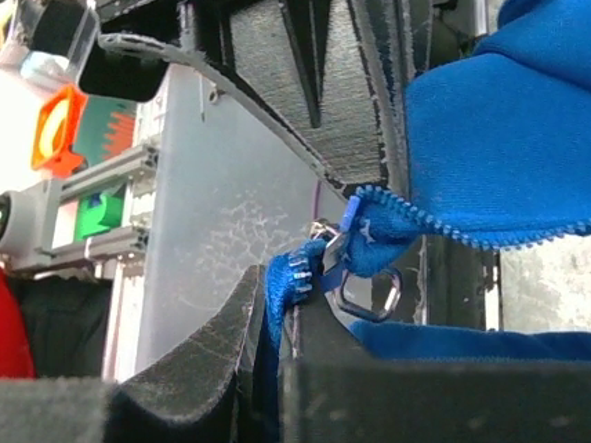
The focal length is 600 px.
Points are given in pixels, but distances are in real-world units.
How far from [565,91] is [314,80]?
3.16 inches

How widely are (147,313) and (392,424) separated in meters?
0.79

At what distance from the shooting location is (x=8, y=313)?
1.00 m

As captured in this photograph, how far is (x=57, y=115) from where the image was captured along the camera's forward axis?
2458mm

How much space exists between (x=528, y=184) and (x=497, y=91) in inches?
1.30

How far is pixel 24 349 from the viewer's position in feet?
3.26

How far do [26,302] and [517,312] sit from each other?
87.8cm

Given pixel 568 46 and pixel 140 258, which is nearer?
pixel 568 46

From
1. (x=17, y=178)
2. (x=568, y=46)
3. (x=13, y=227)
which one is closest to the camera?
(x=568, y=46)

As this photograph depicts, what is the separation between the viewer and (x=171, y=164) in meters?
0.82

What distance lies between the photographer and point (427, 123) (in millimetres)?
176

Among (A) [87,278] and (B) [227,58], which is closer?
(B) [227,58]

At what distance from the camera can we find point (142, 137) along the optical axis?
35.76 inches

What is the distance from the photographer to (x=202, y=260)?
0.72 m

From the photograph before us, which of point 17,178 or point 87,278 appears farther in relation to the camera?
point 17,178

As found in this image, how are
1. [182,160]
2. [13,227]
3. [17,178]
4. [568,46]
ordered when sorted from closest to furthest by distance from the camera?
[568,46], [182,160], [13,227], [17,178]

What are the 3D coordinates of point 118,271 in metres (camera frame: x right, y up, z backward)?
(-0.252, -0.070, -0.861)

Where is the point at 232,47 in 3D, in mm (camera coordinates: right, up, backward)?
(-19, 53, -182)

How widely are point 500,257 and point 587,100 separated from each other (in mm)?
290

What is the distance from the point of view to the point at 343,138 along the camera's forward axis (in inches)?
6.42

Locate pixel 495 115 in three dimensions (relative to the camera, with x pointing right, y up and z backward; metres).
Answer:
(0.061, 0.032, -0.179)

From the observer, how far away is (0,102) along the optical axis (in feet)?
8.40

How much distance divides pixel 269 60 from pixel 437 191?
6.2 cm
